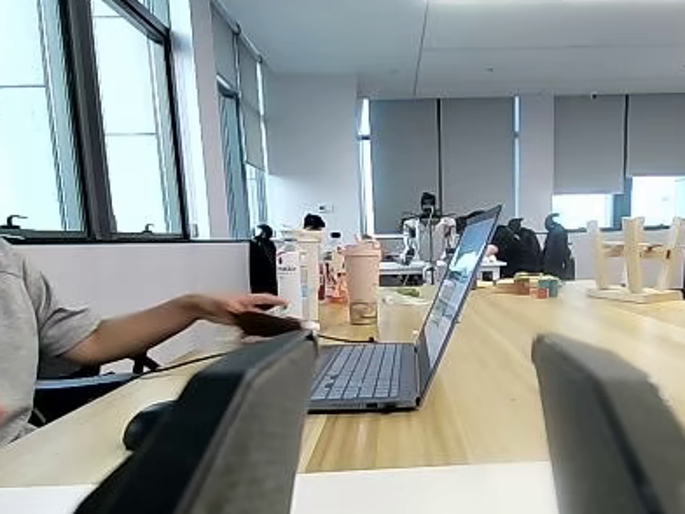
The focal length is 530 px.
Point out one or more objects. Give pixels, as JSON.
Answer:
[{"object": "laptop", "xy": [395, 347]}]

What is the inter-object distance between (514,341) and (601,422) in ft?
2.26

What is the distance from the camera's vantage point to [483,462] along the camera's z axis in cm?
35.7

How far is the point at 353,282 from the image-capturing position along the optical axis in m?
1.04

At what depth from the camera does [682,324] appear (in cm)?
76.9

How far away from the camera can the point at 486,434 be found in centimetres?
40.3

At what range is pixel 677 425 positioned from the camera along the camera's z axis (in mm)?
59

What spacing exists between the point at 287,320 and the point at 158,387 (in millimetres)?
267

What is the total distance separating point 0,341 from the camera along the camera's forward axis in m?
0.78

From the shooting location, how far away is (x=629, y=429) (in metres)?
0.06

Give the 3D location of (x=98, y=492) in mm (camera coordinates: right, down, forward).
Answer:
(-27, 26, 62)

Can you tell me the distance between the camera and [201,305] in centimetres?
90.2

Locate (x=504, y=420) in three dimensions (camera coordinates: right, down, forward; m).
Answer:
(0.137, 0.139, 0.429)
